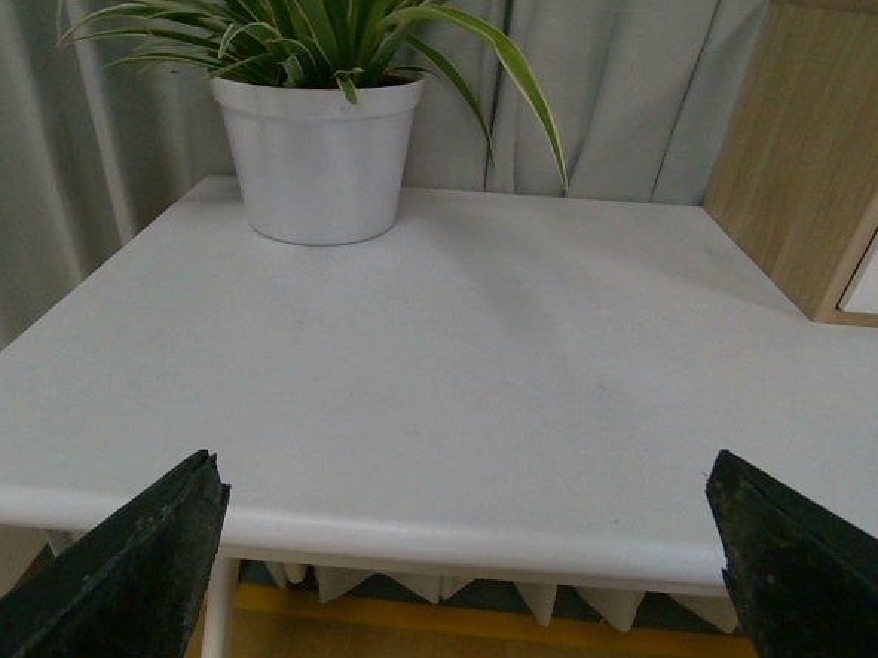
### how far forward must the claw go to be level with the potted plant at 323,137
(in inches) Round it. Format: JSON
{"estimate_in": 16}

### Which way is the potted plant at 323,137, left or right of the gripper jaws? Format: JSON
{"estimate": "left"}

